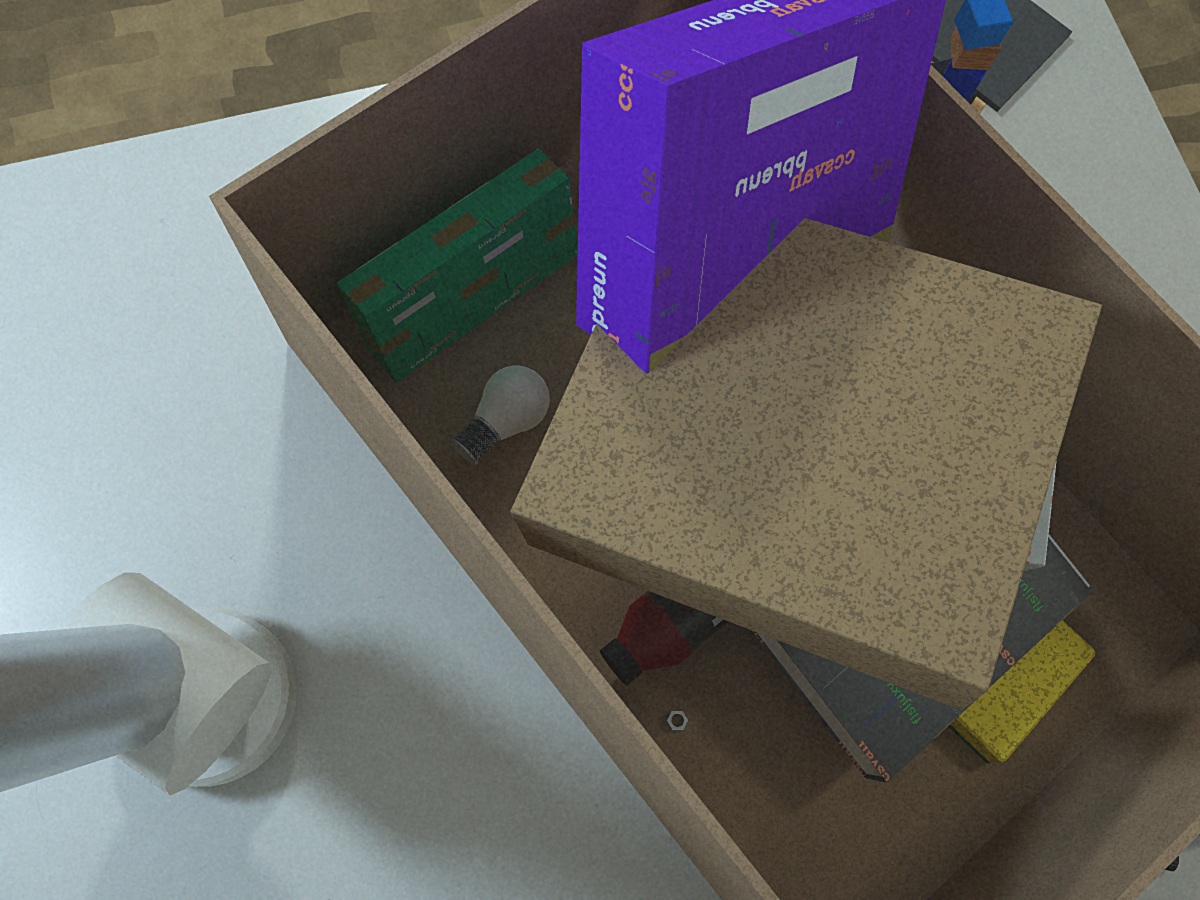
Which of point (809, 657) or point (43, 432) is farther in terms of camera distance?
point (43, 432)

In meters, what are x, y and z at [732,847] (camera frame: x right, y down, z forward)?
(0.065, 0.196, 0.553)

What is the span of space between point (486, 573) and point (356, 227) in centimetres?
26.1

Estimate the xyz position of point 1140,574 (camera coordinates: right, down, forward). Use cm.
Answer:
(40.2, 9.3, 83.4)

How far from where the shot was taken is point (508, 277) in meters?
0.832

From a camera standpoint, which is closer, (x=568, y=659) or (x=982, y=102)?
(x=568, y=659)

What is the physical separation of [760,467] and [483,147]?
1.120ft

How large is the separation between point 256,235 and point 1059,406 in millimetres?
478

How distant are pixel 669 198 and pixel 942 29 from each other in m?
0.536

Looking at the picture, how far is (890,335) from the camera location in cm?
61.9

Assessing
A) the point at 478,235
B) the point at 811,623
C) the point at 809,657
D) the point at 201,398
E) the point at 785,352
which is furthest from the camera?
the point at 201,398

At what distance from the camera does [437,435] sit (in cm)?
83.2

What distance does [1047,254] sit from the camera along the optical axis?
706 mm

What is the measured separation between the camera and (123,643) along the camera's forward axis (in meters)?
0.573

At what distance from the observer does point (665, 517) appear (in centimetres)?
59.3

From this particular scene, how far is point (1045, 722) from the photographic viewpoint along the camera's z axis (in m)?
0.797

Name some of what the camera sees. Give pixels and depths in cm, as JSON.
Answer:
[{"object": "bulb", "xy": [504, 411], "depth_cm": 79.6}]

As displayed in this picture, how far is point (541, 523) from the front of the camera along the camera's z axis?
599mm
